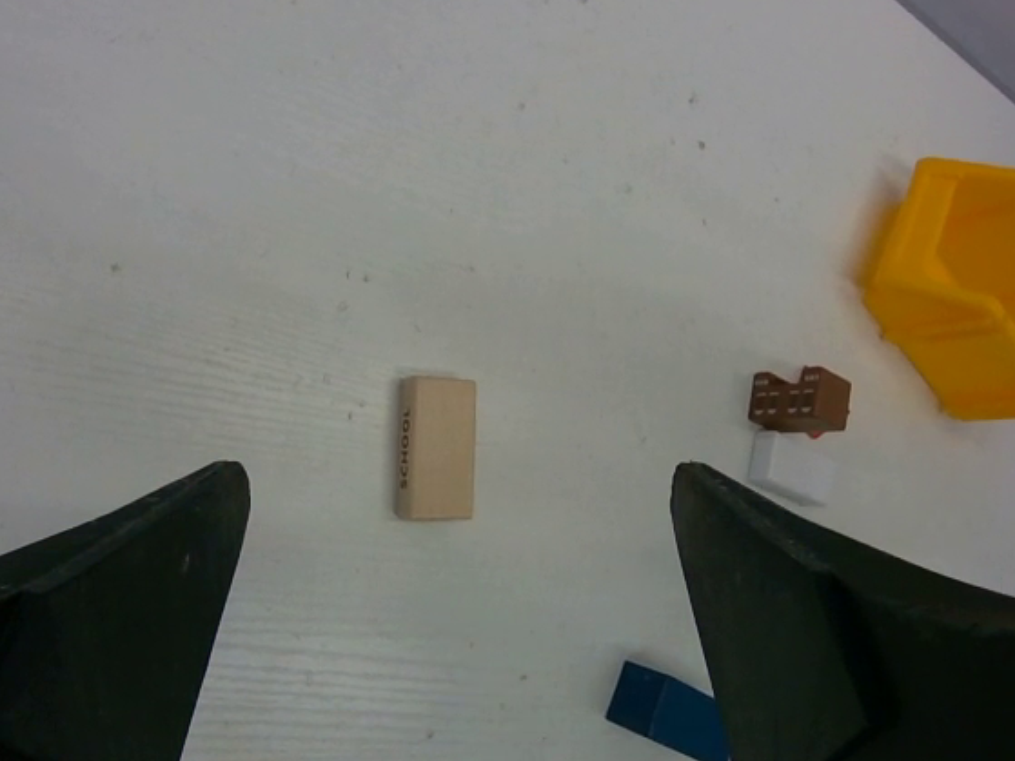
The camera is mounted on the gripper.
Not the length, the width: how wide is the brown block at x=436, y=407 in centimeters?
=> 3.1cm.
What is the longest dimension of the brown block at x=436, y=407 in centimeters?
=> 5.8cm.
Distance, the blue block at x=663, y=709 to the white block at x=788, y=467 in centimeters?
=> 16.4cm.
